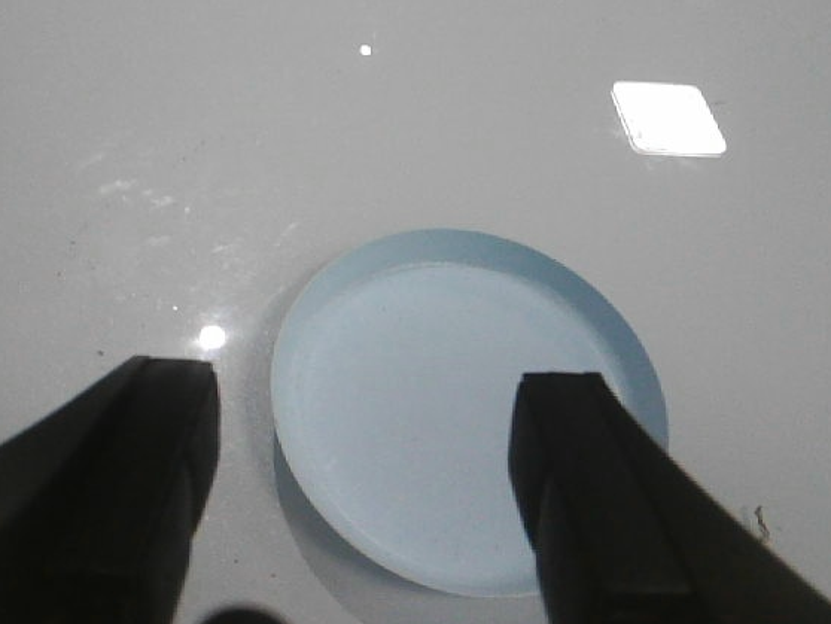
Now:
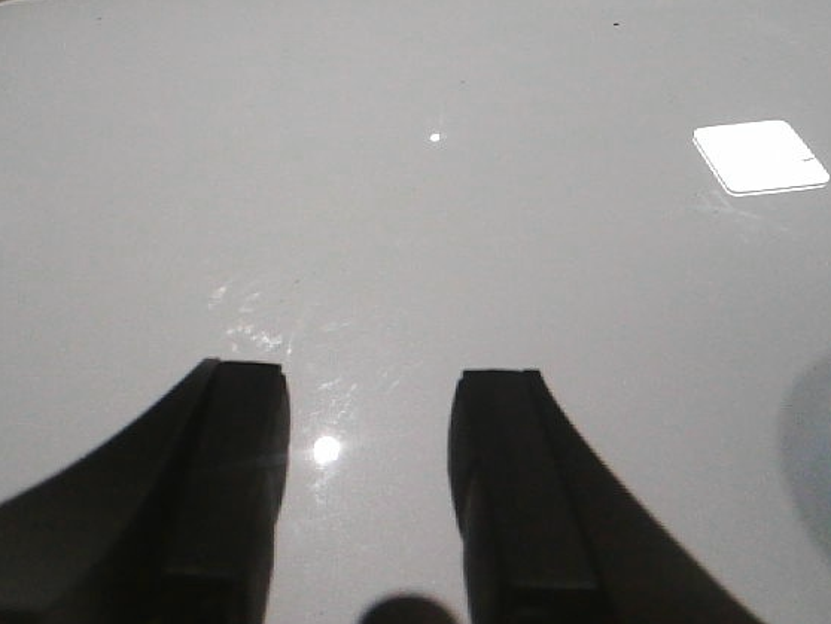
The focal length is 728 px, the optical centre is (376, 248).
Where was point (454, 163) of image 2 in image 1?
[381, 76]
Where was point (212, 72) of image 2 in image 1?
out of view
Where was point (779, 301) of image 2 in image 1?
[663, 254]
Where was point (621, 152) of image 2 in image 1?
[544, 93]
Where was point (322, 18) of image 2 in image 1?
out of view
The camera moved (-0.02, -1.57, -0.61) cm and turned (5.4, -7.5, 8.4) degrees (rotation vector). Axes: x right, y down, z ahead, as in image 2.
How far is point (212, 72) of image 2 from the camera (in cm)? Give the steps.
In image 1: out of view, so can't triangulate
Estimated depth ≈ 65.1 cm
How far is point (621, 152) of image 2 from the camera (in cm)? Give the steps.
In image 1: (544, 93)
Lens distortion: small
Without the rotation = (544, 93) rotated by (-5.4, 7.5, -8.4) degrees = (624, 129)
Shift in y = 129 - 152 = -23 px
Pixels from centre = 129 - 248 = -119 px
Depth = (focal length * move down - pixels from centre * move ahead) / shift = (728 * (-1.57) - (-119) * (-0.61)) / (-23) = (-1142.96 - 72.59) / (-23) = -1215.55 / (-23) = 52.9 cm
